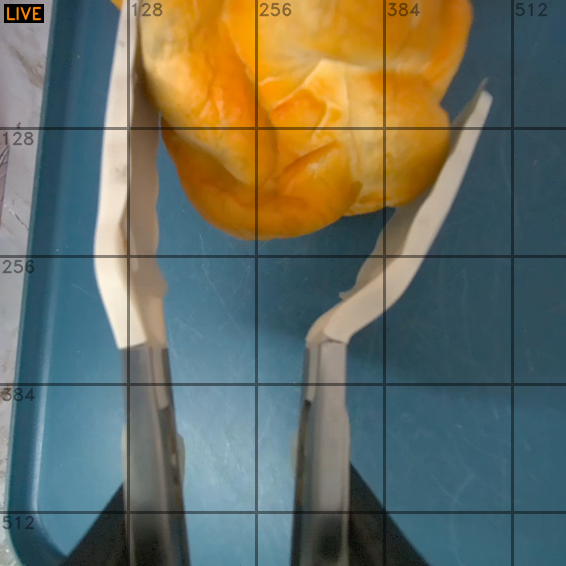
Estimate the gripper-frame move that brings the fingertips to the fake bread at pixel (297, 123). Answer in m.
0.015 meters right, 0.085 meters up and 0.027 meters forward, gripper frame.
